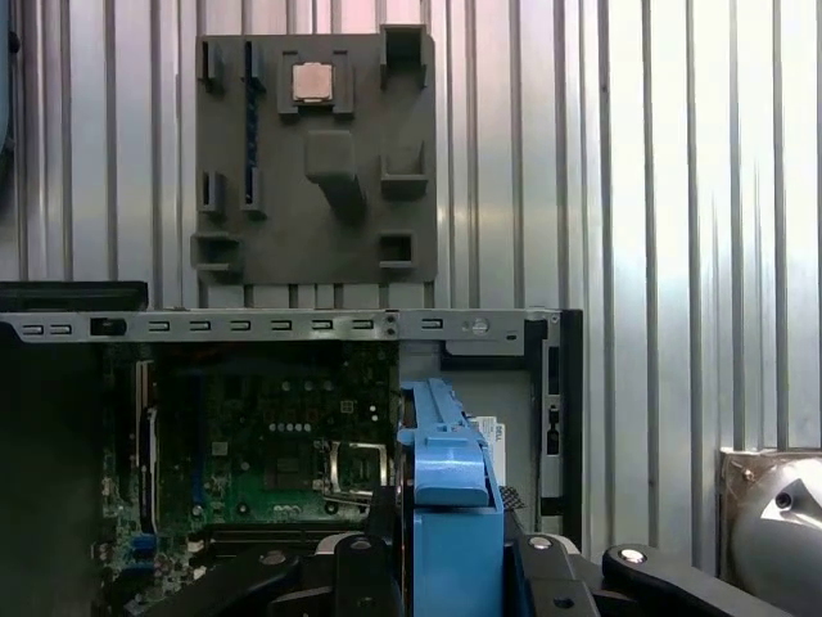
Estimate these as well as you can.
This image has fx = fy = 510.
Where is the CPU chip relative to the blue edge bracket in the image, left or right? Left
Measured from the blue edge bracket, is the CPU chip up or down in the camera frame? Up
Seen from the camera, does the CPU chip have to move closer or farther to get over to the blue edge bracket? Closer
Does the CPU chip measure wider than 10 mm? Yep
